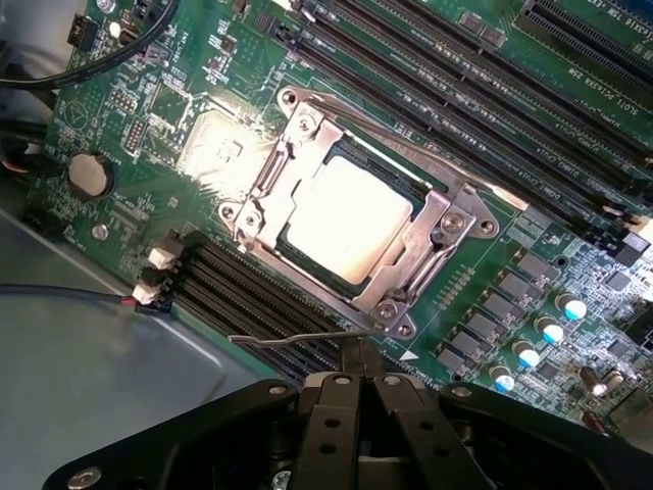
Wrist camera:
> What's the distance to pixel column 119, row 185 from the camera position in cm? Roughly is fine. Digits only.
19
> How far from pixel column 389, row 458 is pixel column 35, row 290 in cm? Roughly is fine. Digits only.
16
> Distance of pixel column 198, row 82 from the lens in cm? Roughly is fine. Digits only.
17
> What's the camera-distance offset of pixel column 122, row 339 beyond pixel column 611, row 72 in cm? Roughly is fine. Digits only.
4
> What is the distance between the camera and pixel column 389, row 458 in cm? Roughly is fine. Digits only.
8
> Is the separation between pixel column 35, row 290 and the camera under 9 centimetres? True or false?
False
